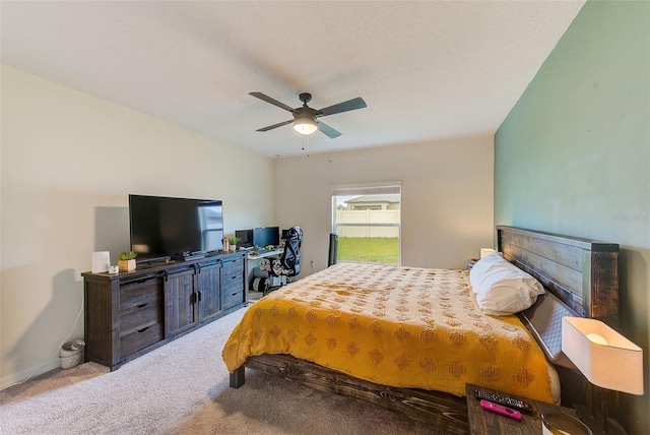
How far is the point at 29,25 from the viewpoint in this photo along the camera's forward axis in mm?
1668

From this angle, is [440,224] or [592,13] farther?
[440,224]

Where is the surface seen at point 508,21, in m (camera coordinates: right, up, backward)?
(1.19, 1.27, -1.62)

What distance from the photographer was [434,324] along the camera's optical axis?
1.61 meters

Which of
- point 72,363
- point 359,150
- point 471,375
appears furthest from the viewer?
point 359,150

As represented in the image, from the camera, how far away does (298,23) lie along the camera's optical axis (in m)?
1.64

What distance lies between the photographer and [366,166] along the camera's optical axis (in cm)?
477

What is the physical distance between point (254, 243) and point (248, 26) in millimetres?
3640

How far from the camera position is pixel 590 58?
1438 millimetres

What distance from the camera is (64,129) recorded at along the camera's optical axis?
8.13 ft

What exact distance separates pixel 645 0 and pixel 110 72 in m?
3.49

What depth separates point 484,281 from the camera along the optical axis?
204cm

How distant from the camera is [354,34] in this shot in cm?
173

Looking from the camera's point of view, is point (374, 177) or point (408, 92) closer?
point (408, 92)

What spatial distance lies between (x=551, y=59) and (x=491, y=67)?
1.29 ft

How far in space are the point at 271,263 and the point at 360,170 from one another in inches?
95.1

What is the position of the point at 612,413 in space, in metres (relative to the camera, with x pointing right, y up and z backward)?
(1.34, -0.91, -1.16)

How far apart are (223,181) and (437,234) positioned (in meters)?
3.78

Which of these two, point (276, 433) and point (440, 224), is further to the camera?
point (440, 224)

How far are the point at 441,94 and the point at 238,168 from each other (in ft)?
11.4

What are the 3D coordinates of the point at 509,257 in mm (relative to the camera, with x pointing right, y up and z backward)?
(1962, -427, -2652)

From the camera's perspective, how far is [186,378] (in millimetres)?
2227

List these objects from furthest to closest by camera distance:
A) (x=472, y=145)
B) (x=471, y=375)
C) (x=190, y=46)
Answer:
(x=472, y=145) > (x=190, y=46) > (x=471, y=375)
